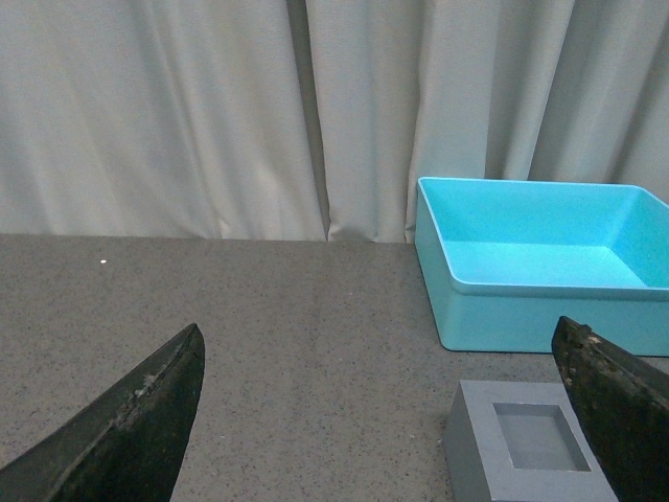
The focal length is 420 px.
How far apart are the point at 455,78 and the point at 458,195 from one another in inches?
6.42

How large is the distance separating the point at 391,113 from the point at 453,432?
391 millimetres

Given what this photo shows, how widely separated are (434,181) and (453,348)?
0.809ft

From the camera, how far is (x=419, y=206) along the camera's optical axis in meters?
0.576

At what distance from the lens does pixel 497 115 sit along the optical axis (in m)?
0.547

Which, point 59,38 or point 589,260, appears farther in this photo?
point 589,260

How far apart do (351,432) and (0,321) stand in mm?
419

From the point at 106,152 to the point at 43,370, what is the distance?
0.290 meters

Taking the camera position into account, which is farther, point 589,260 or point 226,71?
point 589,260

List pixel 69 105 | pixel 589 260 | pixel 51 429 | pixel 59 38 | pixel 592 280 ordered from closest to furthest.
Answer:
pixel 51 429
pixel 59 38
pixel 69 105
pixel 592 280
pixel 589 260

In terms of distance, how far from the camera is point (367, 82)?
0.503 meters

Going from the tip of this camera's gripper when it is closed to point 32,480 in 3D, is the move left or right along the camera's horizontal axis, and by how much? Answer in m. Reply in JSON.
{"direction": "left", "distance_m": 0.052}

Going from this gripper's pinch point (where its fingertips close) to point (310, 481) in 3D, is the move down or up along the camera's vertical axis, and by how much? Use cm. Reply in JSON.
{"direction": "down", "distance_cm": 16.1}

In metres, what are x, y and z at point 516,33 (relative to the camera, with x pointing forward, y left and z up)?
(0.491, -0.217, 0.266)

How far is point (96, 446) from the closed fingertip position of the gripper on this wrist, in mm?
62

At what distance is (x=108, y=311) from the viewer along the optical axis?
1.616 ft

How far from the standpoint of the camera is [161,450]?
0.255 ft

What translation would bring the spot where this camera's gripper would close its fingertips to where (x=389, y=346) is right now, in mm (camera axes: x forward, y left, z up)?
(357, -50, -79)

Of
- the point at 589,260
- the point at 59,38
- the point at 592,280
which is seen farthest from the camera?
the point at 589,260

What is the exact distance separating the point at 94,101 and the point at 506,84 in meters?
0.520

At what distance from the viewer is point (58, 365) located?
0.423 m

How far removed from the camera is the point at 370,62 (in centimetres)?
49.9

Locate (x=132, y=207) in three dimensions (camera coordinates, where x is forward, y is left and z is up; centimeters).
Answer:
(60.3, 29.4, 7.3)

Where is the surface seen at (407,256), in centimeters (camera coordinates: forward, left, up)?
(60.6, -10.5, 0.1)

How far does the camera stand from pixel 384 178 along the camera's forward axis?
596 mm

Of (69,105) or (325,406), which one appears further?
(69,105)

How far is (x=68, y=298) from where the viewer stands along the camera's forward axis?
0.508 meters
